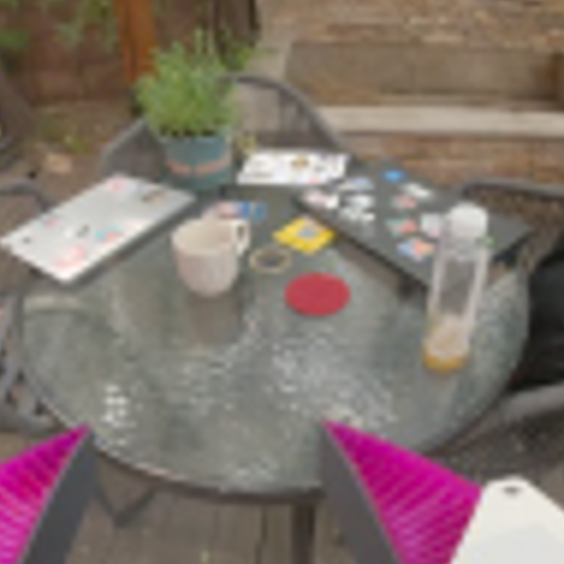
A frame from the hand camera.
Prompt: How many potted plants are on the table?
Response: Just one

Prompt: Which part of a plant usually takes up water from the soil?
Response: The roots

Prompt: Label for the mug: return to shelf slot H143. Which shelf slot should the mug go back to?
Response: The mug should go back to shelf slot H143.

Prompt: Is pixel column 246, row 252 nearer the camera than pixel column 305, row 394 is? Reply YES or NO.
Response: NO

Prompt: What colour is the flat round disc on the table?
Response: The flat round disc is red.

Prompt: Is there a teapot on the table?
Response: No, there isn't a teapot on the table.

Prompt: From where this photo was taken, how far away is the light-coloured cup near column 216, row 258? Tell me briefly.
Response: 0.695 meters, roughly.

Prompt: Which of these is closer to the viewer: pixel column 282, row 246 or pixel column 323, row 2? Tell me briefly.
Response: That's pixel column 282, row 246.

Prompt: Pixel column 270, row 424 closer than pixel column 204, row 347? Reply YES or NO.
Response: YES

